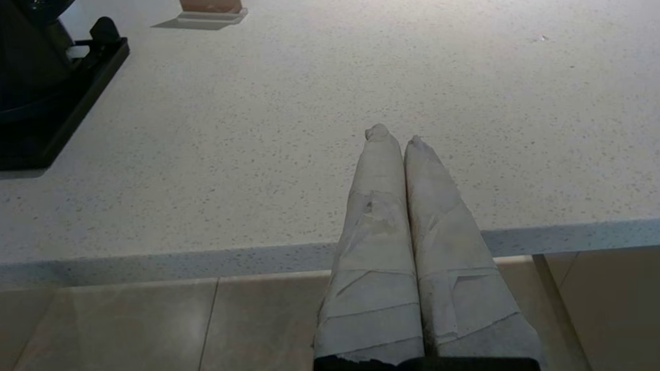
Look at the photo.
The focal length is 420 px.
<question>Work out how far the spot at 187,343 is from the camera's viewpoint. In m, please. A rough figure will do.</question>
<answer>1.27 m</answer>
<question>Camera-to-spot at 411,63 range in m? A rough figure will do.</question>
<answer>0.49 m</answer>
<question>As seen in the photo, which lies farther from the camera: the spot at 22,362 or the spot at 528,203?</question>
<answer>the spot at 22,362</answer>
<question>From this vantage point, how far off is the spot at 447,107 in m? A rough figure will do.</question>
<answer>0.43 m</answer>
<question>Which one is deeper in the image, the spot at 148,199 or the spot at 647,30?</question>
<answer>the spot at 647,30</answer>
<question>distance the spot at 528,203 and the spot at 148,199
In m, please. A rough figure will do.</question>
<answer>0.32 m</answer>
